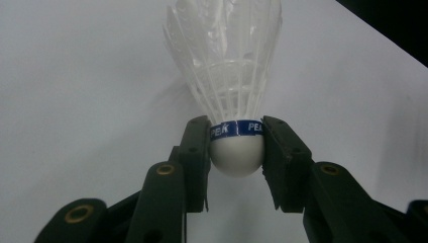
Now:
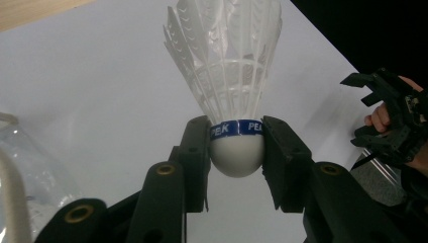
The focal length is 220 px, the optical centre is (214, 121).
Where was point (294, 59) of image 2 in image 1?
[312, 49]
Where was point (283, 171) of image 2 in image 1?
on the gripper
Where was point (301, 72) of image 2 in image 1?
[332, 72]
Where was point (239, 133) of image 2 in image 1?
moved
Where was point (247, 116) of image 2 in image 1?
moved
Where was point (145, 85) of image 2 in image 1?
out of view
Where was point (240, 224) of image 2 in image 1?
out of view
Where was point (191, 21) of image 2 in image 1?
moved
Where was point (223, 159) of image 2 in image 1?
on the gripper
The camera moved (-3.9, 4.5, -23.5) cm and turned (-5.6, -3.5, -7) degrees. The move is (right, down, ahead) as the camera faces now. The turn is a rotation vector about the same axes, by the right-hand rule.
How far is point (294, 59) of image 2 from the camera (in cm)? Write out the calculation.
Same point in image 1: (312, 49)
Lens distortion: small
Without the rotation = (312, 49) rotated by (5.6, 3.5, 7) degrees = (343, 36)
Disparity in x = 343 - 294 = 49 px
Pixels from centre = 343 - 214 = 129 px
Depth = (focal length × move right - pixels from centre × move ahead) / disparity = (220 × (-3.9) - 129 × (-23.5)) / 49 = (-858 - (-3031.5)) / 49 = 2173.5 / 49 = 44.4 cm
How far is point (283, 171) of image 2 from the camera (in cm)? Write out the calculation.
Same point in image 1: it moves with the camera, so can't triangulate
Depth ≈ 7.3 cm
